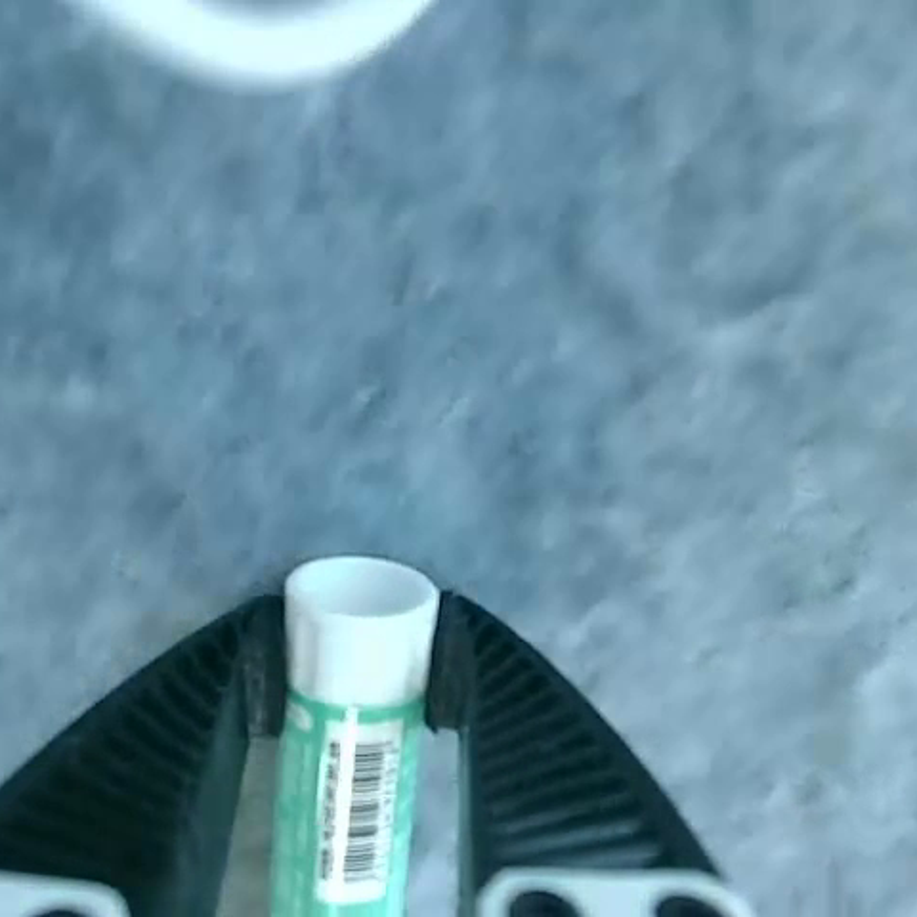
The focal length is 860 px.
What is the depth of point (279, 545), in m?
0.12
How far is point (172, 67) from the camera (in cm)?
9.9
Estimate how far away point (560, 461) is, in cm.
11.4
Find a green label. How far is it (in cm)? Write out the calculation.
Pixel: (348, 759)
Endpoints: (277, 803), (410, 814)
Apparent span = sqrt((410 - 277)^2 + (814 - 803)^2) = 133 px
Physical span: about 1.7 cm
Distance from the camera = focal length * physical span / apparent span = 860 * 1.7 / 133 = 11.0 cm
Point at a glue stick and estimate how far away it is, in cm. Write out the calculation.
Pixel: (360, 612)
Endpoints: (284, 735), (420, 741)
Apparent span = sqrt((420 - 284)^2 + (741 - 735)^2) = 136 px
Physical span: about 1.7 cm
Distance from the camera = focal length * physical span / apparent span = 860 * 1.7 / 136 = 10.8 cm
